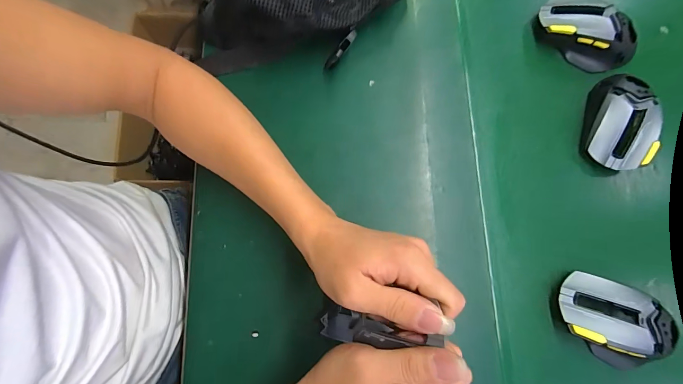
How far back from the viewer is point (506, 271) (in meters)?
0.349

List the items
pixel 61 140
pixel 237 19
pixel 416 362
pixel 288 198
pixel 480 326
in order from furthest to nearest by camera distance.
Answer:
1. pixel 61 140
2. pixel 237 19
3. pixel 480 326
4. pixel 288 198
5. pixel 416 362

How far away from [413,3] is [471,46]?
0.280ft

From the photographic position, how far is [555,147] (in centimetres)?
37.1

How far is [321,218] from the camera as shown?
0.860 feet

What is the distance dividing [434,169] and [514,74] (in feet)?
0.522

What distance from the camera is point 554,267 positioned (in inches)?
13.72

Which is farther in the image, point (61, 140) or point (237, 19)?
point (61, 140)

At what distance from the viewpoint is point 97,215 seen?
360 millimetres

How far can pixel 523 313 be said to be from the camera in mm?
336

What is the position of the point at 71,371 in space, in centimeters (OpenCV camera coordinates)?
(-24.0, 15.9, 29.7)

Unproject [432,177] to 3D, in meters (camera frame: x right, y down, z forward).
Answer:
(0.097, -0.015, 0.354)

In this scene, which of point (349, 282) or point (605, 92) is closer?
point (349, 282)

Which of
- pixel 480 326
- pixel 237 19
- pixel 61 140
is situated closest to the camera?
pixel 480 326

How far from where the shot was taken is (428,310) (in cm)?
21.0

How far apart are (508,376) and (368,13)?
1.282 ft

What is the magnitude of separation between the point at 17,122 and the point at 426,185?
118.4 centimetres

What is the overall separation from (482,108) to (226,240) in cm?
31.7

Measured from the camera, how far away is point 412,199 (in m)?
0.350

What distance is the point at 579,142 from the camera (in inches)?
14.57

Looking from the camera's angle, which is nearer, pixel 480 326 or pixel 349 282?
pixel 349 282

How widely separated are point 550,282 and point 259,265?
0.301 metres

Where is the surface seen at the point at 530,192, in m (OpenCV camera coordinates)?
(0.208, 0.001, 0.366)
